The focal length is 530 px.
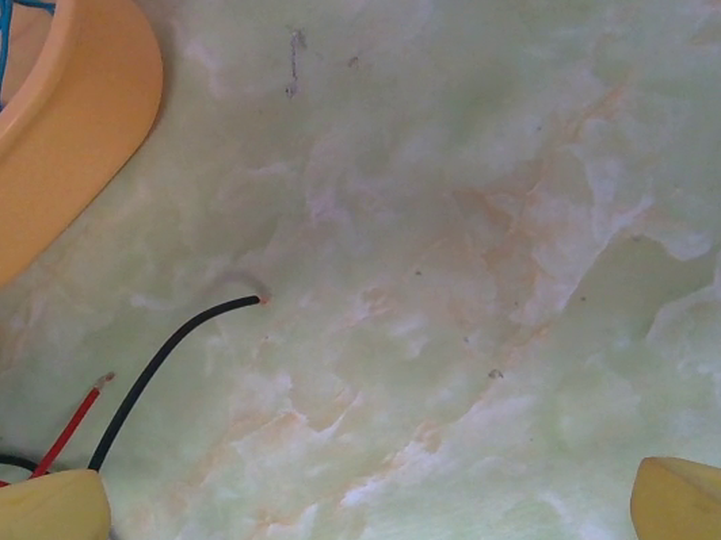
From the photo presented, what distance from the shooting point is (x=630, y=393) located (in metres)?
0.16

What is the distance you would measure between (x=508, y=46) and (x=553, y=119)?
0.03 metres

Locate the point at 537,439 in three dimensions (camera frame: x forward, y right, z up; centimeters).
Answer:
(16.8, 5.7, -5.4)

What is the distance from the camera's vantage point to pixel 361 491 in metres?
0.18

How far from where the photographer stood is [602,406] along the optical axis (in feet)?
0.54

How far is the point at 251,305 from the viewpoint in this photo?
0.634 ft

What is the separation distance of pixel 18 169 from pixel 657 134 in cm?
20.0

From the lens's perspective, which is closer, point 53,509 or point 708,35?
point 53,509

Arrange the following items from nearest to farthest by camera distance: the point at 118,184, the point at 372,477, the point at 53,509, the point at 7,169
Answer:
the point at 53,509 → the point at 7,169 → the point at 372,477 → the point at 118,184

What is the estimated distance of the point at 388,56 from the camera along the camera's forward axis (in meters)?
0.19

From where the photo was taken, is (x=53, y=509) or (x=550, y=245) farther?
(x=550, y=245)

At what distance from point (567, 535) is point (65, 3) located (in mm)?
214

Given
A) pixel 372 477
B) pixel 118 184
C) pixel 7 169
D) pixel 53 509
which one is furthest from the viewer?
pixel 118 184

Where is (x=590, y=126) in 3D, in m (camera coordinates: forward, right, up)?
(0.174, 0.075, 0.047)

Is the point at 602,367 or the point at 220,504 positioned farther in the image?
the point at 220,504

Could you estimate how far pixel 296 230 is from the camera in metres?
0.19

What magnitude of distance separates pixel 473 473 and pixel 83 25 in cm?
17.9

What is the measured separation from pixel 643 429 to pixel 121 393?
185mm

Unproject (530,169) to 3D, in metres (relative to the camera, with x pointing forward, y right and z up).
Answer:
(0.177, 0.057, 0.033)

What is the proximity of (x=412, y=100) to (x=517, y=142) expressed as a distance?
0.04 m

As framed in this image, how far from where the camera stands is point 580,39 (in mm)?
177

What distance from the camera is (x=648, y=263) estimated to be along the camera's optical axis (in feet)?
0.54

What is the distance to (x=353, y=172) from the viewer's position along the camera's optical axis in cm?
19.0
